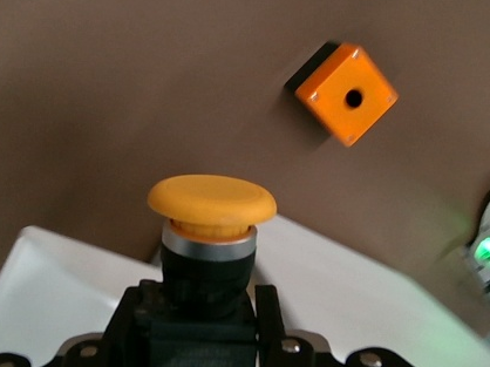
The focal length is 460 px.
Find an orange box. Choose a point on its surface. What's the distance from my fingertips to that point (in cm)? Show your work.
Where the fingertips would meet: pixel (200, 308), depth ≈ 16.4 cm
Orange box: pixel (340, 83), depth ≈ 45.0 cm
Ahead = object depth − fingertip depth = 45.0 − 16.4 = 28.6 cm
Right of the fingertips ≈ 12.0 cm
Down from the fingertips ≈ -11.9 cm
Total distance = √(ahead² + right² + down²) = √(28.6² + 12.0² + (-11.9)²) = 33.2 cm
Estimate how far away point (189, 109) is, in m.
0.482
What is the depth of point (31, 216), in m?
0.476
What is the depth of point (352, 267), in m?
0.522
